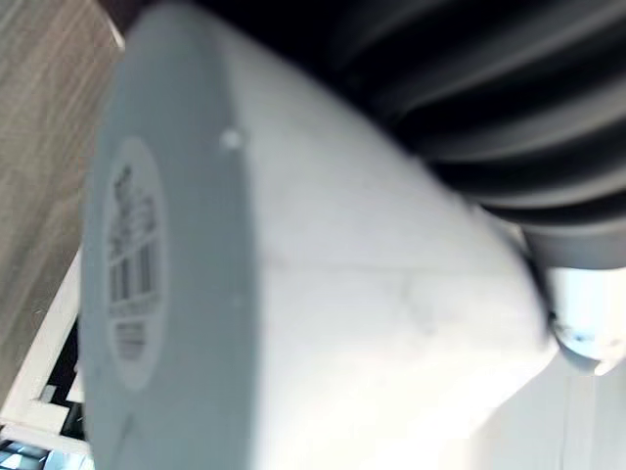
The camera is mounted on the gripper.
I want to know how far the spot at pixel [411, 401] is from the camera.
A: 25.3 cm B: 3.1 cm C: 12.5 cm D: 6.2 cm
D
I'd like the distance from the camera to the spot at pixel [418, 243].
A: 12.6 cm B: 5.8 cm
B
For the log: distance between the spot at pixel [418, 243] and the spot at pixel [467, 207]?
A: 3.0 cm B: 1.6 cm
B
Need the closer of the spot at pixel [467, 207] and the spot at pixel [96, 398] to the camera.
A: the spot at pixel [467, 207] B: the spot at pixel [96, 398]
A
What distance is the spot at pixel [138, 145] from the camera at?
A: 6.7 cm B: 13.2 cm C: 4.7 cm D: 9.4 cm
A
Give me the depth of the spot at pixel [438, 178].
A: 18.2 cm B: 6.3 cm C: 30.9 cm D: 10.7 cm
B
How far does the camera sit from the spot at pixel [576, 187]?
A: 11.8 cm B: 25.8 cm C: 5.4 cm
C
